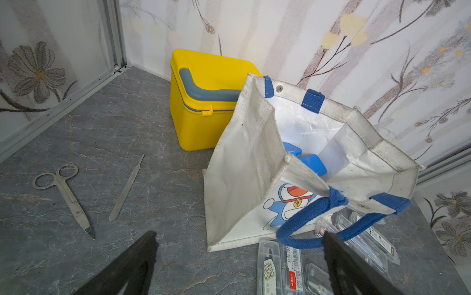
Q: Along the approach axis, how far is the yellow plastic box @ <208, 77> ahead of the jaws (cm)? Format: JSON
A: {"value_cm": 27.2}
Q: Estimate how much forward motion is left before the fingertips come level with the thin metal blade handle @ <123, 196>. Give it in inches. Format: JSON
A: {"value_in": 5.9}
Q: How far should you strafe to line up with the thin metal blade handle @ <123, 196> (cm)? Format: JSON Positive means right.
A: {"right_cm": -19.7}
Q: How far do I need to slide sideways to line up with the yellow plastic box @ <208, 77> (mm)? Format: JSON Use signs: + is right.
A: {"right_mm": -58}
